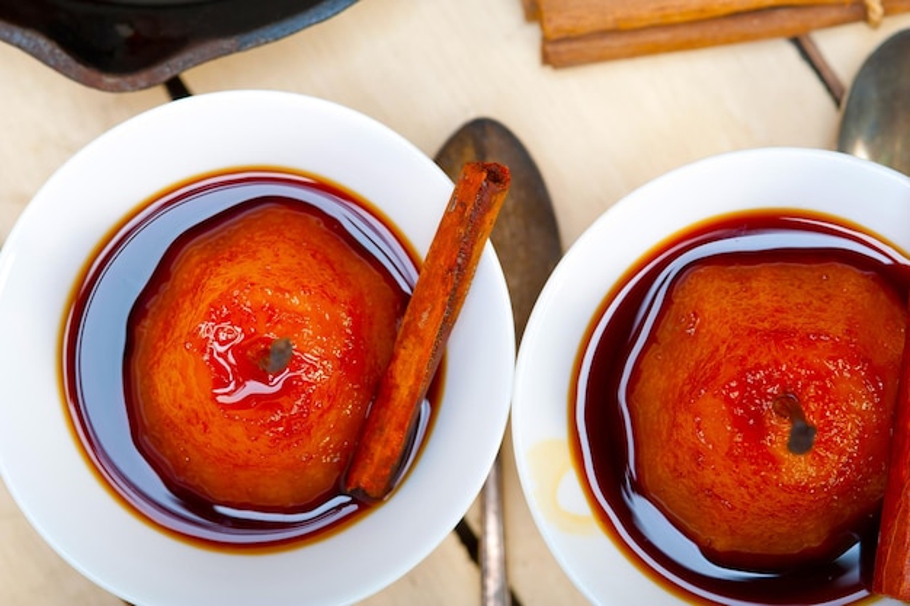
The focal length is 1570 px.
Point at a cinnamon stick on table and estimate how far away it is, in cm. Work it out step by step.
Position in the image: (426, 329)
Edge pixels: (362, 497), (490, 163)
Apparent span = √((490 - 362)² + (497 - 163)²) = 358 px
Actual span ≈ 8.0 cm
Distance from the camera = focal length × actual span / apparent span = 1570 × 8.0 / 358 = 35.1 cm
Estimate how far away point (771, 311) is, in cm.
35.7
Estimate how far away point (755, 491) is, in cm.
35.3
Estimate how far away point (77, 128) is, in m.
0.41
